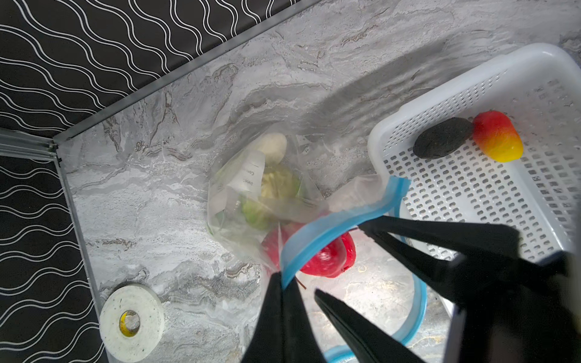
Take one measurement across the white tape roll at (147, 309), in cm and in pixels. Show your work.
Actual size ≈ 12.2 cm
Edges: (99, 322), (164, 322)
Size in the image = 164 − 99 = 65 px
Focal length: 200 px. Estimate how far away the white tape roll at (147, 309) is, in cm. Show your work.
Distance = focal length × actual size ÷ size in the image = 200 × 12.2 ÷ 65 = 37.5 cm
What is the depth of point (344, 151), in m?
0.37
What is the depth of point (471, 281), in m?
0.12
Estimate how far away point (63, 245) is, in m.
0.43
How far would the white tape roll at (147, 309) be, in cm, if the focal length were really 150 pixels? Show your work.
Distance = focal length × actual size ÷ size in the image = 150 × 12.2 ÷ 65 = 28.2 cm
